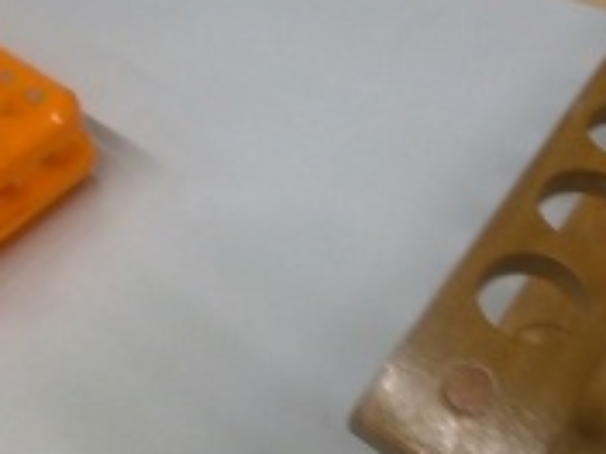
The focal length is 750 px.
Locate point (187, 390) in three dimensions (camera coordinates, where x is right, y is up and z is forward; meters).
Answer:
(-0.039, -0.054, 0.255)

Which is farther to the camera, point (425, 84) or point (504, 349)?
point (425, 84)

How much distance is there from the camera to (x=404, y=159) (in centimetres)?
31.2

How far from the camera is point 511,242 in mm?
174

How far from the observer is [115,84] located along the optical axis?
366 mm

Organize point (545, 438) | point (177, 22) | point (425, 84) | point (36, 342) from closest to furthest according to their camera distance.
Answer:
point (545, 438), point (36, 342), point (425, 84), point (177, 22)

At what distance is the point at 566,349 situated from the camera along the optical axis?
0.157 metres

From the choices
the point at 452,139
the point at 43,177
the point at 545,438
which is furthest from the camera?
the point at 452,139

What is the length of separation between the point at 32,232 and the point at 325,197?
123 millimetres

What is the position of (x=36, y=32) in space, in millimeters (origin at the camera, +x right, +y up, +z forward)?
(-151, 110, 405)

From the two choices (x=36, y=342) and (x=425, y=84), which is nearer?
(x=36, y=342)

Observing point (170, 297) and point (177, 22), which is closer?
point (170, 297)

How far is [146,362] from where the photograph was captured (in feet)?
0.864

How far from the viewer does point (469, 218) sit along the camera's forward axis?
289 millimetres

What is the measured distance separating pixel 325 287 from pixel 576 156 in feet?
0.370

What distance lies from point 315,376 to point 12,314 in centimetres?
11.9

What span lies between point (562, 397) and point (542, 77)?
21.8 centimetres

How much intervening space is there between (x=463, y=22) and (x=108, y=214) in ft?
0.643

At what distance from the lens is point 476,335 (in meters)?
0.160

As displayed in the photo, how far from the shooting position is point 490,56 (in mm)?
349

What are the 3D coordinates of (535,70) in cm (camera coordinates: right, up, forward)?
(10.4, 7.1, 33.9)

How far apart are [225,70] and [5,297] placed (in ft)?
0.495

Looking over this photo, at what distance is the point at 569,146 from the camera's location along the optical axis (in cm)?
19.1
